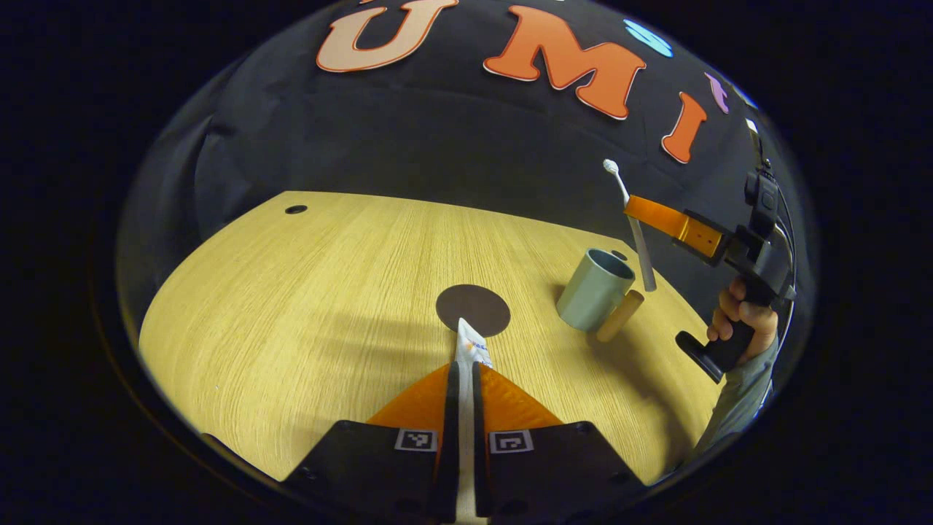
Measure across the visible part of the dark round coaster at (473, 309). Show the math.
Physical size ≈ 9.8 cm
Edges: (435, 302), (510, 316)
Apparent size = √((510 − 435)² + (316 − 302)²) = 76 px
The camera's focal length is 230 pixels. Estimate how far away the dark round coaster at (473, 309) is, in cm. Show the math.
Distance = focal length × physical size / apparent size = 230 × 9.8 / 76 = 29.7 cm
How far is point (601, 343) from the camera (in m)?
0.274
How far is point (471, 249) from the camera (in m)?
0.416
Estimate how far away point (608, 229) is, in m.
0.638
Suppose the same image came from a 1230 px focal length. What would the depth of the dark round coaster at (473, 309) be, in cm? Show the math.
Distance = focal length × physical size / apparent size = 1230 × 9.8 / 76 = 158.6 cm
